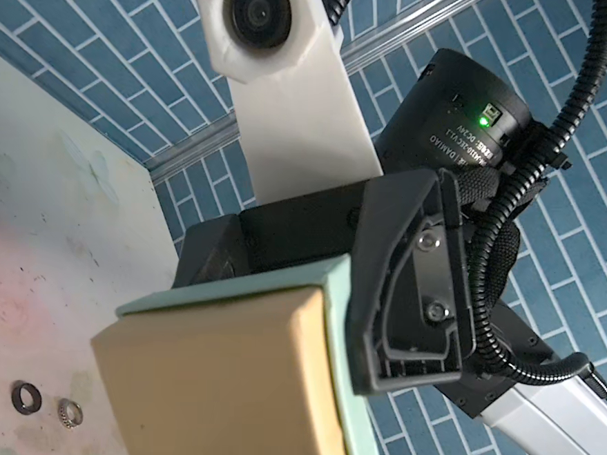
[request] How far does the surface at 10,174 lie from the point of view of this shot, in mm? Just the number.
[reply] 447
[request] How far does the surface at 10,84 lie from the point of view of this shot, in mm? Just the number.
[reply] 529
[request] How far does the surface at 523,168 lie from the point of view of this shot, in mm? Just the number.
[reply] 198
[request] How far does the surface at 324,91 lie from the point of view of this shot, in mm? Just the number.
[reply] 143
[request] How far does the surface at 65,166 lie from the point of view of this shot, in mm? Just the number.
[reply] 564
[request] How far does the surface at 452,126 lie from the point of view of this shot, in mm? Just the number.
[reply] 211
